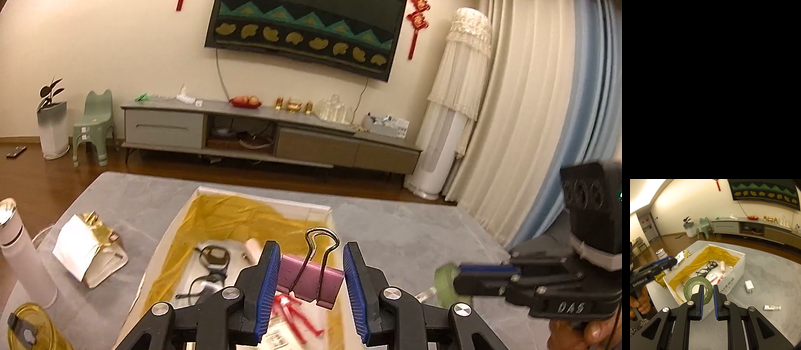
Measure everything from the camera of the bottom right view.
Give me the depth of the small tube at (722, 266).
a) 41.7 cm
b) 8.7 cm
c) 91.3 cm
d) 19.1 cm
a
Which is the more distant of the white plug at (749, 286) and the green tape roll at (688, 289)?
a) the white plug
b) the green tape roll
a
Camera distance of the surface at (744, 257)?
a) 62.6 cm
b) 124.2 cm
c) 31.5 cm
d) 246.3 cm
c
What's the depth to the surface at (733, 248)?
a) 19.9 cm
b) 58.9 cm
c) 41.0 cm
d) 28.6 cm
b
I'd like to know the distance between the green tape roll at (688, 289) and the small tube at (722, 266).
a) 66.3 cm
b) 30.9 cm
b
what is distance of the surface at (727, 211) to the camera
a) 154.8 cm
b) 75.3 cm
a
